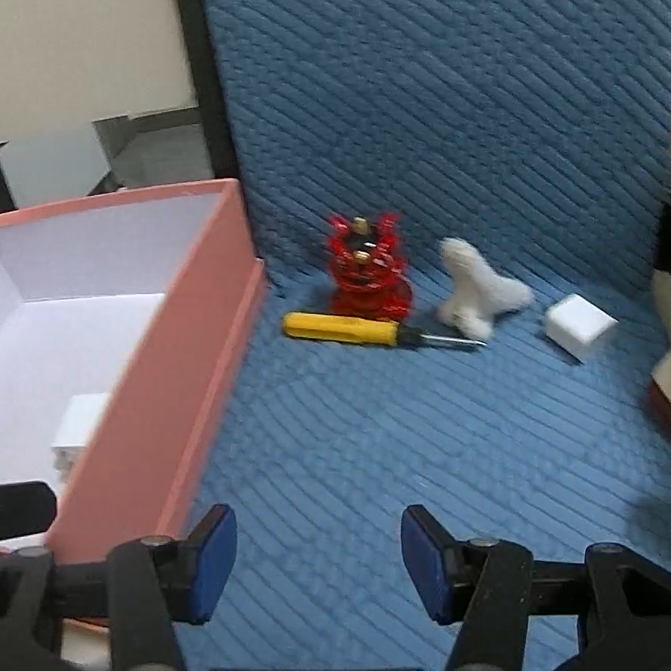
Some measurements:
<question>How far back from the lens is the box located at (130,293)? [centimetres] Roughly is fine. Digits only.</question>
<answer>54</answer>
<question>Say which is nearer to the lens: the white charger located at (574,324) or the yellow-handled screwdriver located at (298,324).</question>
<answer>white charger</answer>
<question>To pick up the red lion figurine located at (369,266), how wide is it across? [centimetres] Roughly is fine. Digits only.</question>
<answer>6</answer>
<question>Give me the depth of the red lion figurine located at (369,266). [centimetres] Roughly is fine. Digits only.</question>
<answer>42</answer>
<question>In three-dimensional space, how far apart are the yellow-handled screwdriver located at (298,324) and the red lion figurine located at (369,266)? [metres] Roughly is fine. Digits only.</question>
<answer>0.08</answer>
